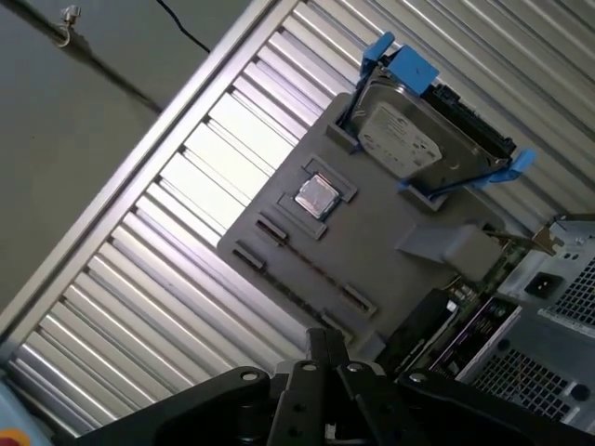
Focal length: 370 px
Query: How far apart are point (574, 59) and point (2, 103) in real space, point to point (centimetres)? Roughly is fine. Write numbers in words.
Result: one hundred forty-five centimetres
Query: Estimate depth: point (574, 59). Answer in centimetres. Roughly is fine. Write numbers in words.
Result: thirty-seven centimetres
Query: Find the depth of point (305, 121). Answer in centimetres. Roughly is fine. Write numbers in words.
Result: thirty-seven centimetres
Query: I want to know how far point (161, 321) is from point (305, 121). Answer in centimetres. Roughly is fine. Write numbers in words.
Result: twenty-five centimetres
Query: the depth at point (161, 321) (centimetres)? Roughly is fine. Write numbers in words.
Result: thirty-eight centimetres
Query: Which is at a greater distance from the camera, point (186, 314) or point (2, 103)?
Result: point (2, 103)
